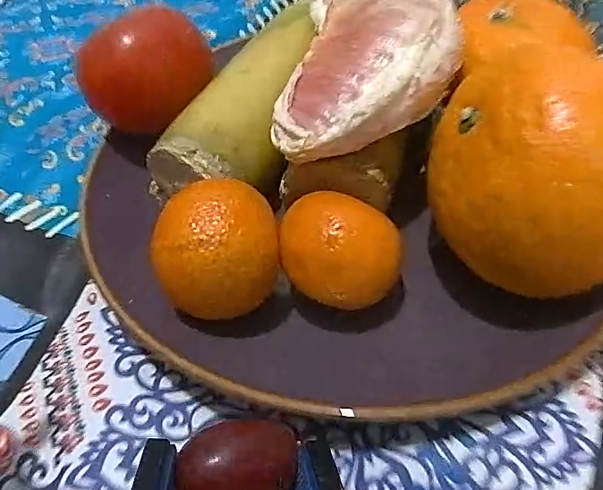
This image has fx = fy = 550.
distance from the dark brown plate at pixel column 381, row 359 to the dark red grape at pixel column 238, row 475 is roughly 2 inches
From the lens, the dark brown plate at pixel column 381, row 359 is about 5 inches away.
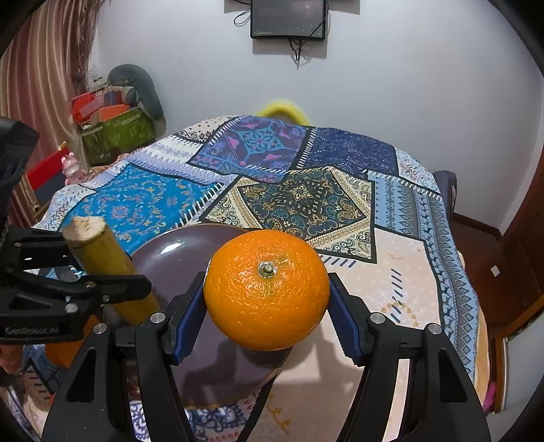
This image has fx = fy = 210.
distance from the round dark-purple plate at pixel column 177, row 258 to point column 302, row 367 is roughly 7 inches
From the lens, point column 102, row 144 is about 40 inches away.
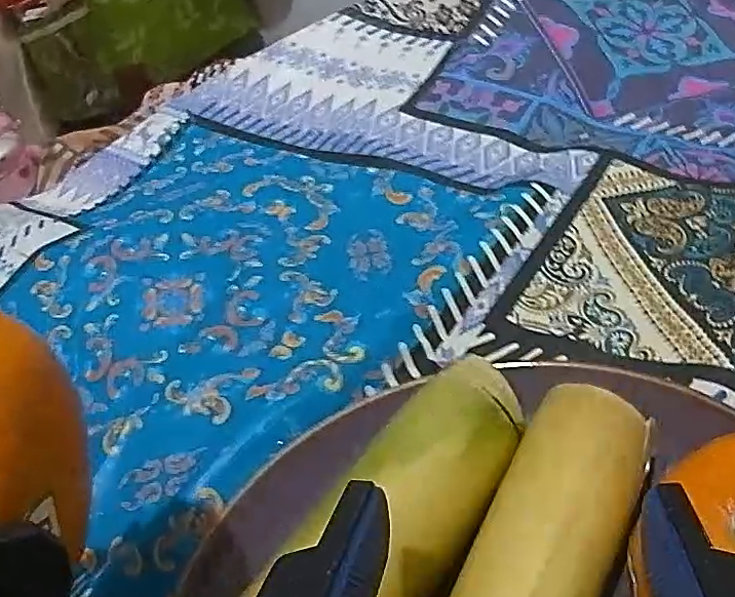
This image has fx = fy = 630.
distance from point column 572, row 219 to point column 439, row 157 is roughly 3 inches
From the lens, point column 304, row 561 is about 4 inches away.
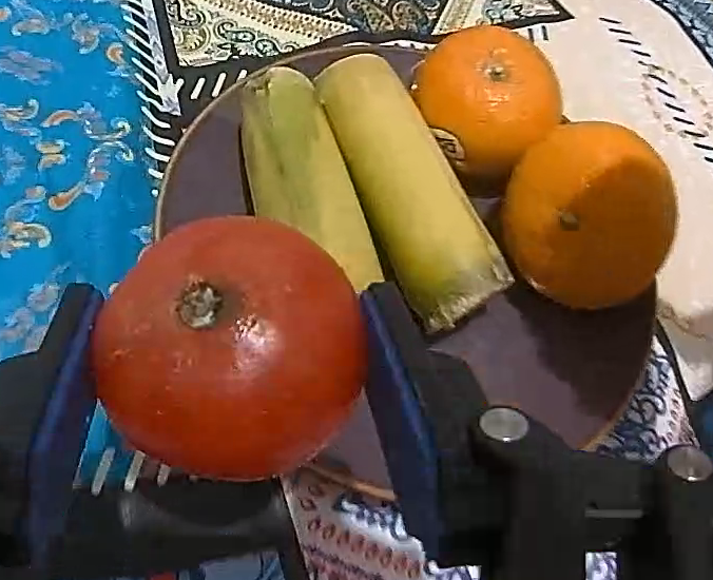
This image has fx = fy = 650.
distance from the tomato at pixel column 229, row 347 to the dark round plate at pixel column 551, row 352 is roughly 7 inches
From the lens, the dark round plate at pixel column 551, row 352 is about 9 inches away.
